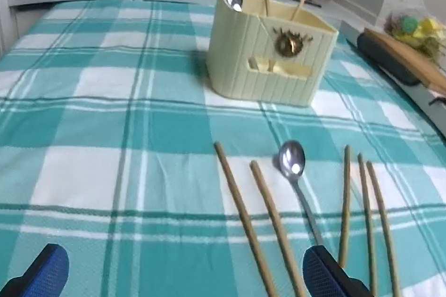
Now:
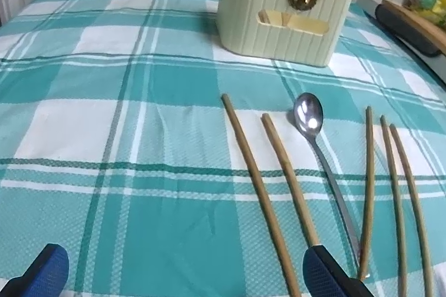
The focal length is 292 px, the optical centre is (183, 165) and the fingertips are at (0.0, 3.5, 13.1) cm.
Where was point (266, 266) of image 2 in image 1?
out of view
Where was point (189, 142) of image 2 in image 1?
[187, 190]
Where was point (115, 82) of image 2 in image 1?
[117, 129]
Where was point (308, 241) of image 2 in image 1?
[291, 274]
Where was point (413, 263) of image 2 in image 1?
[383, 288]
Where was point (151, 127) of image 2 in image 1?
[153, 177]
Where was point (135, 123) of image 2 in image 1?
[139, 172]
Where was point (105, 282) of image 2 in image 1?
out of view
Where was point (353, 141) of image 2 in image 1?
[332, 180]
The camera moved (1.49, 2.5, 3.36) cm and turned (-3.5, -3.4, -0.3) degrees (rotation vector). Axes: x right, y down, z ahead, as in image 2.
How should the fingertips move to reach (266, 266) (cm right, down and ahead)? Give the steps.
Same point in image 1: out of view, so can't triangulate
Depth ≈ 16.8 cm
Right of the camera ≈ 5.1 cm
Down from the camera ≈ 6.3 cm
From the fingertips = (right, down, depth) − fingertips = (5.1, 6.3, 16.8) − (0.0, 3.5, 13.1) = (5.1, 2.8, 3.7) cm
Would the fingertips close on that exact spot? no
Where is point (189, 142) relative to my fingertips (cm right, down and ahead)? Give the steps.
Same point in image 1: (187, 190)
Lens distortion: small
With the camera's turn undone = (187, 190) rotated by (3.5, 3.4, 0.3) degrees = (204, 172)
Disparity in y = 172 − 142 = 30 px
Pixels from centre = 172 − 165 = 7 px
Depth = (focal length × move down − pixels from centre × move ahead) / disparity = (292 × 2.5 − 7 × 3.36) / 30 = (730 − 23.52) / 30 = 706.48 / 30 = 23.5 cm
Right of the camera = (x − centre x) × depth / focal length = (189 − 183) × 23.5 / 292 = 0.5 cm
Down from the camera = (y − centre y) × depth / focal length = (142 − 165) × 23.5 / 292 = -1.9 cm
From the fingertips = (right, down, depth) − fingertips = (0.5, -1.9, 23.5) − (0.0, 3.5, 13.1) = (0.5, -5.4, 10.4) cm
Would the fingertips close on that exact spot? no
